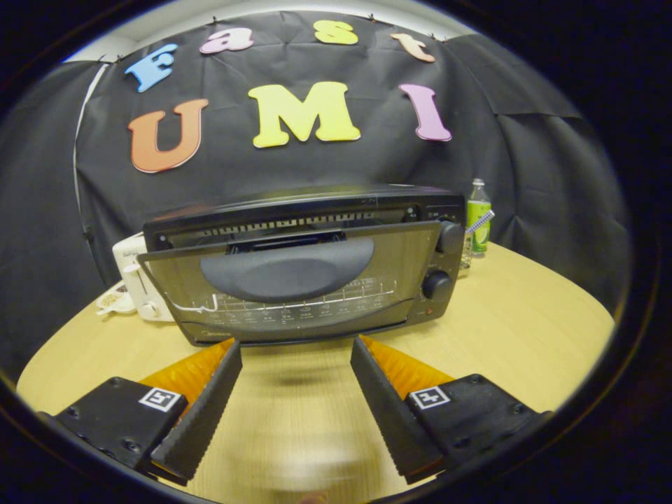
Operator: Is the white toaster seen at 141,283 in front of the spot at 292,98, as seen from the camera? (Y/N)
Robot: Y
Operator: Is the small plate seen at 113,300 in front of the green-labelled bottle seen at 475,212, as seen from the camera? (Y/N)
Robot: Y
Operator: Is the spot at 402,357 in front of the spot at 450,122, as seen from the camera? (Y/N)
Robot: Y
Operator: Is the spot at 191,418 in front of the spot at 196,143, as seen from the camera? (Y/N)
Robot: Y
